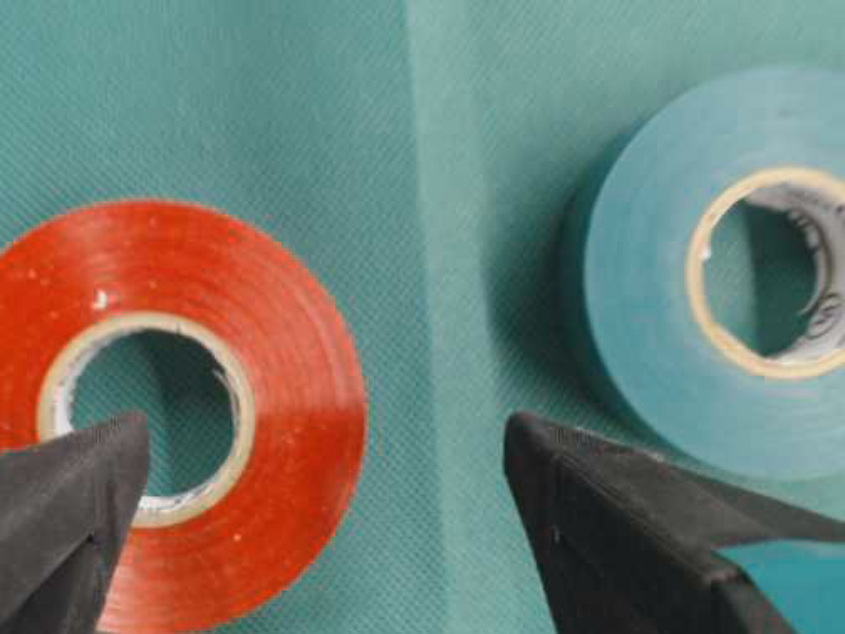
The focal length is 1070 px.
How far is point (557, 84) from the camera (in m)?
0.20
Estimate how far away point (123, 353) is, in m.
0.20
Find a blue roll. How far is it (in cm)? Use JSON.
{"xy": [756, 135], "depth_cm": 18.4}
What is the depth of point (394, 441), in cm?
20.2
